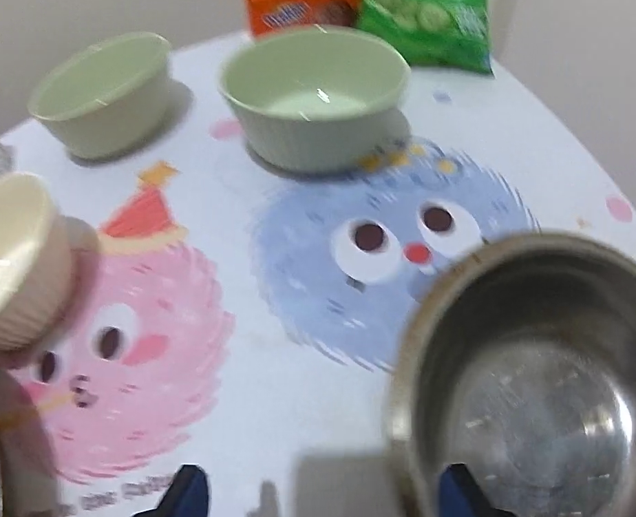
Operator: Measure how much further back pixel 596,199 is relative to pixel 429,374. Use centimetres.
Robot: 10.7
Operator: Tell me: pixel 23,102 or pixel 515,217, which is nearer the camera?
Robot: pixel 515,217
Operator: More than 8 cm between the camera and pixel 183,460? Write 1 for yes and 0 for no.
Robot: 1
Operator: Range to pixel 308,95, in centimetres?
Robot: 31.5
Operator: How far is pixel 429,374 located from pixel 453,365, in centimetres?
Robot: 3.3
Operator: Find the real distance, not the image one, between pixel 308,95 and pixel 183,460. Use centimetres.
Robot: 26.7
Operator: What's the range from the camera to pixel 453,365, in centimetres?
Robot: 18.6
